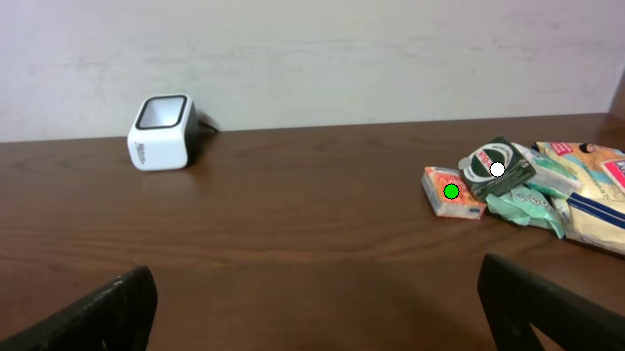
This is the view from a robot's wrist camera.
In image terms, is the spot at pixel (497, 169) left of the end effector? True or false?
false
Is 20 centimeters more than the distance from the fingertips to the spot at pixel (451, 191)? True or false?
false
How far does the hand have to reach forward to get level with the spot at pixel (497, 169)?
24.5 centimeters
